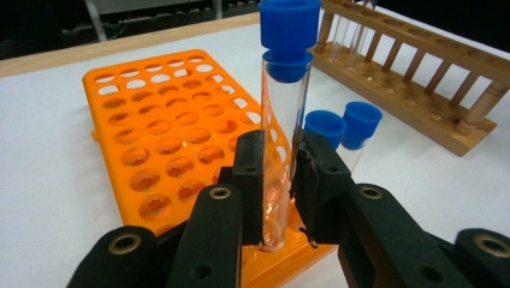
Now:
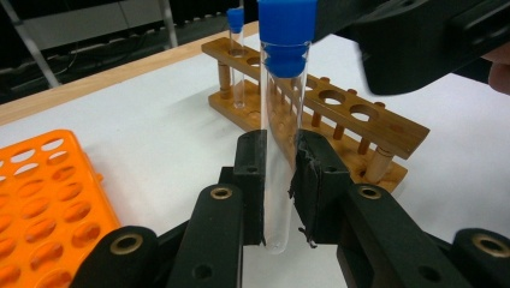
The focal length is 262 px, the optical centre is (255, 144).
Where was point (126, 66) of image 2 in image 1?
[213, 23]
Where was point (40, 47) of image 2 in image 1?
[99, 11]
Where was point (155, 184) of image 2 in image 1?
hidden
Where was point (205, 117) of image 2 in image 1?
hidden
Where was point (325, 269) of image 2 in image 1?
[427, 185]
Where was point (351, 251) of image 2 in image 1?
on the gripper
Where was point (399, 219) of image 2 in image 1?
on the gripper
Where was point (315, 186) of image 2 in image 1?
on the gripper
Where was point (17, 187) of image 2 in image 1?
[181, 82]
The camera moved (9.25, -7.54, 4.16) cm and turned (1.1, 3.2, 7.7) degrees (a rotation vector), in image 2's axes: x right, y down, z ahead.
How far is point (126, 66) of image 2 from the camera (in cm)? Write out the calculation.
Same point in image 1: (213, 23)
Lens distortion: small
Corrected for the turn = (213, 23) rotated by (-1.1, -3.2, -7.7) degrees = (183, 35)
Disparity in x = 183 − 126 = 57 px
Pixels from centre = 183 − 255 = -72 px
Depth = (focal length × move right − pixels from centre × move ahead) / disparity = (262 × 9.25 − (-72) × 4.16) / 57 = (2423.5 − (-299.52)) / 57 = 2723.02 / 57 = 47.8 cm
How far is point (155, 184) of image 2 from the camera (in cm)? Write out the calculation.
Same point in image 1: hidden, so can't triangulate
Depth ≈ 26.0 cm
